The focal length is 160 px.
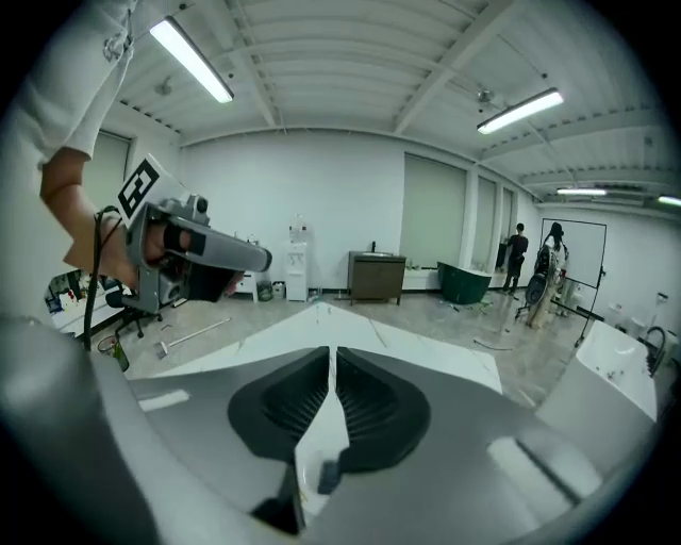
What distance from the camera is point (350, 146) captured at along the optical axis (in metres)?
2.301

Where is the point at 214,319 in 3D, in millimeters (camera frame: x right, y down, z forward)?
(-1603, 668, 1735)

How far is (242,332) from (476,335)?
2.833 m

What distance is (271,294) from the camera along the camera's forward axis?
2.531m

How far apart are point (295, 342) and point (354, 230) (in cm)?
236.5

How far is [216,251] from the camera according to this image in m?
0.129

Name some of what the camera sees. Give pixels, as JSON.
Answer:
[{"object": "dark little block", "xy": [328, 475]}, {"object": "thin slit", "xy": [332, 349]}]

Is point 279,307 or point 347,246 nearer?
point 279,307

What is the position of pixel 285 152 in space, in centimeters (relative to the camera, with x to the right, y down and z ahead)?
(-86.6, -192.1, 226.2)

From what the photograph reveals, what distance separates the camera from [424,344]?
1.536ft

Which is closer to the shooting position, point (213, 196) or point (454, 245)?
point (213, 196)

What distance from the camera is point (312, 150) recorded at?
228.5 centimetres

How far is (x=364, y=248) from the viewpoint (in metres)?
2.712

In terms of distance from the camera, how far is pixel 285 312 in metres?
2.172

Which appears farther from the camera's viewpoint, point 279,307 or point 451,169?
point 451,169

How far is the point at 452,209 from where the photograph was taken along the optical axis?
2852mm

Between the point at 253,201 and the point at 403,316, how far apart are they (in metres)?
2.976

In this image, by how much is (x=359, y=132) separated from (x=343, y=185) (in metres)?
1.023
